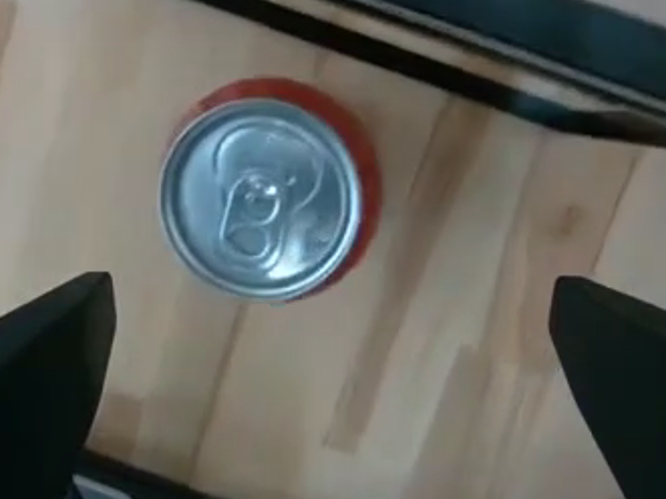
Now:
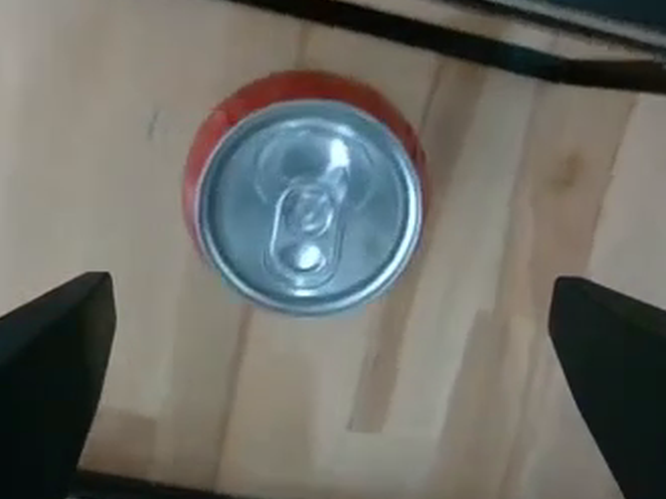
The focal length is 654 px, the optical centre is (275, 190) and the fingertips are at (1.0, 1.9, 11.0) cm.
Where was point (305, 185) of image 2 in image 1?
[257, 176]
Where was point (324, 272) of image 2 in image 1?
[268, 259]
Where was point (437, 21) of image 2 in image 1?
[450, 62]
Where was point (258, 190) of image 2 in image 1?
[216, 176]
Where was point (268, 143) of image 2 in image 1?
[230, 135]
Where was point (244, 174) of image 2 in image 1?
[206, 160]
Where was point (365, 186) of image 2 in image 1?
[311, 184]
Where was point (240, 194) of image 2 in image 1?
[201, 178]
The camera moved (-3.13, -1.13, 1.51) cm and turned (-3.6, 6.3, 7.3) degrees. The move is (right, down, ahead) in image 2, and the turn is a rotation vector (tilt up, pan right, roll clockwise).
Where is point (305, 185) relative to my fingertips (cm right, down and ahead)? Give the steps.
Same point in image 1: (257, 176)
Lens distortion: small
With the camera's turn undone = (257, 176) rotated by (3.6, -6.3, -7.3) degrees = (180, 142)
Shift in x = 180 - 305 = -125 px
Pixels from centre = 180 - 275 = -95 px
Depth = (focal length · move right - pixels from centre · move ahead) / shift = (654 · (-3.13) - (-95) · 1.51) / (-125) = (-2047.02 - (-143.45)) / (-125) = -1903.57 / (-125) = 15.2 cm
Right of the camera = (x - centre x) · depth / focal length = (305 - 275) · 15.2 / 654 = 0.7 cm
Down from the camera = (y - centre y) · depth / focal length = (185 - 190) · 15.2 / 654 = -0.1 cm
From the fingertips = (right, down, depth) - fingertips = (0.7, -0.1, 15.2) - (1.0, 1.9, 11.0) = (-0.3, -2.0, 4.2) cm
Between the fingers? no
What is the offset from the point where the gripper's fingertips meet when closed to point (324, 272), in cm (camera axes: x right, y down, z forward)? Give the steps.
Same point in image 1: (268, 259)
Lens distortion: small
With the camera's turn undone = (268, 259) rotated by (3.6, -6.3, -7.3) degrees = (202, 223)
Shift in x = 202 - 324 = -122 px
Pixels from centre = 202 - 275 = -73 px
Depth = (focal length · move right - pixels from centre · move ahead) / shift = (654 · (-3.13) - (-73) · 1.51) / (-122) = (-2047.02 - (-110.23)) / (-122) = -1936.79 / (-122) = 15.9 cm
Right of the camera = (x - centre x) · depth / focal length = (324 - 275) · 15.9 / 654 = 1.2 cm
Down from the camera = (y - centre y) · depth / focal length = (272 - 190) · 15.9 / 654 = 2.0 cm
From the fingertips = (right, down, depth) - fingertips = (1.2, 2.0, 15.9) - (1.0, 1.9, 11.0) = (0.2, 0.1, 4.9) cm
Between the fingers? no
